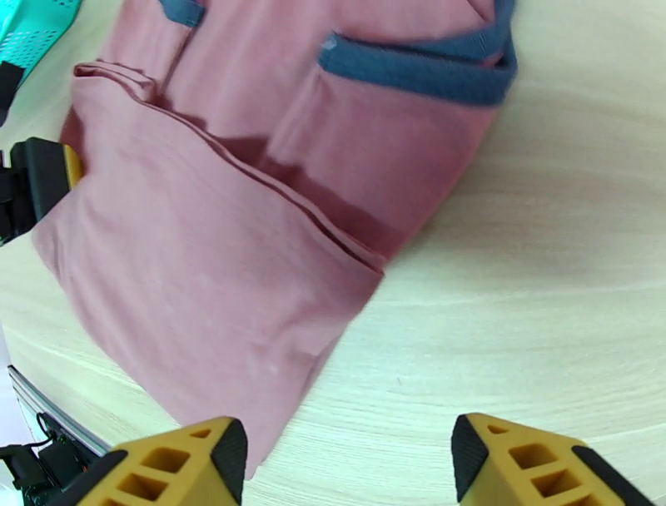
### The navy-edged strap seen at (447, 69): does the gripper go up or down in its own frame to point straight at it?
To aim directly at the navy-edged strap seen at (447, 69), the end effector must shift, in its own frame, up.

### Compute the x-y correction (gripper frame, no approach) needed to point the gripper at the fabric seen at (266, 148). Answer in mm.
The in-plane displacement from the gripper axis to the fabric seen at (266, 148) amounts to 41 millimeters to the left and 59 millimeters up.

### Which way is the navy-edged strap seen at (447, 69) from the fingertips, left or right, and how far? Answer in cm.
Roughly 4.3 centimeters to the right for the navy-edged strap seen at (447, 69).

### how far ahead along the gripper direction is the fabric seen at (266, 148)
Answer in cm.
Something like 11.8 centimeters.

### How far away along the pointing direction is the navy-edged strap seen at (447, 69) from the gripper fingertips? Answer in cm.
Roughly 9.6 centimeters.

